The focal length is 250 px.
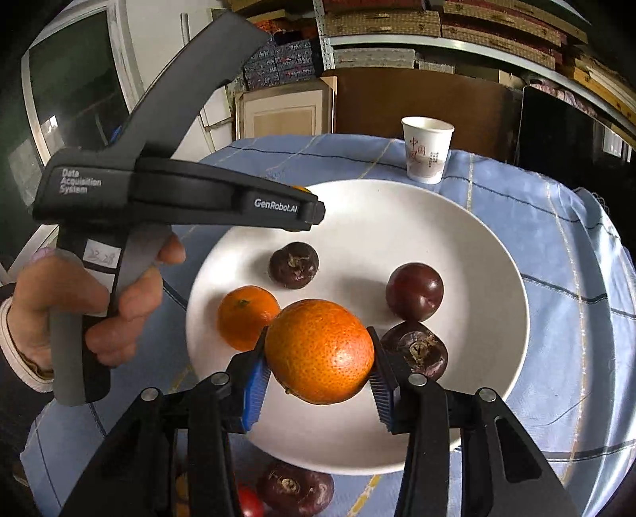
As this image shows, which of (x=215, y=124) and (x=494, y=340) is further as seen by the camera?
(x=215, y=124)

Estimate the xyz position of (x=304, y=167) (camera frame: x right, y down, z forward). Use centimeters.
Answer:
(-2.5, -17.0, 37.5)

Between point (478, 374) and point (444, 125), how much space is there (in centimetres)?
31.4

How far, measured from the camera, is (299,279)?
0.18 metres

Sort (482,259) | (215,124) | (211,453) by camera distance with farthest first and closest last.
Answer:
(215,124), (482,259), (211,453)

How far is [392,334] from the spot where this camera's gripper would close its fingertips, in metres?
0.04

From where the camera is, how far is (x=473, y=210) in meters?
0.25

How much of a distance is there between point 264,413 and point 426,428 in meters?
0.10

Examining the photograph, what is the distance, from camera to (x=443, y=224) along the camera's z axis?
210 millimetres

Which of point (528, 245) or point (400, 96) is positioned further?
point (400, 96)

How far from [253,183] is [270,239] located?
0.498 feet

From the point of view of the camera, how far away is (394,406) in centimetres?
6.8

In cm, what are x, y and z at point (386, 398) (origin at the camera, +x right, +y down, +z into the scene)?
(2.3, 4.3, 7.3)

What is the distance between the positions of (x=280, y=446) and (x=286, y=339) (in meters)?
0.06

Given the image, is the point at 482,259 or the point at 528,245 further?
the point at 528,245

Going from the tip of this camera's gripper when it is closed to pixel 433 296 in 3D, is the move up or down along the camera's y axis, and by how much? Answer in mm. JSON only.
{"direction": "up", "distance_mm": 21}

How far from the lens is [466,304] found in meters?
0.17

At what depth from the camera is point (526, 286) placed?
6.74 inches

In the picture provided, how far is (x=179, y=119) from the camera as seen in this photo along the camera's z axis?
0.212ft

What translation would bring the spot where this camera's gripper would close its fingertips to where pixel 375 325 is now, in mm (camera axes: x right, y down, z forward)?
(39, 2, 39)

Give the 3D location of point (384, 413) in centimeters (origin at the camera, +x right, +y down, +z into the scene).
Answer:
(2.3, 5.0, 7.3)

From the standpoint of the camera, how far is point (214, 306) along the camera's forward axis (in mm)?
176

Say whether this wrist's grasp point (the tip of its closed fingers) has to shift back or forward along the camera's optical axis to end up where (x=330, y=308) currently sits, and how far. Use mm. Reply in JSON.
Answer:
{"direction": "back", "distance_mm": 30}

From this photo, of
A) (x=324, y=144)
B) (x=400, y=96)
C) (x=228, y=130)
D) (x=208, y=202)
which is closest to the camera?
(x=208, y=202)

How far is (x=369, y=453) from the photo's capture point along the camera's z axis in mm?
95

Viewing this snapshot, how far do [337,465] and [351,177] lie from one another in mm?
335

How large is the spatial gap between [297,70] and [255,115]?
14.21 inches
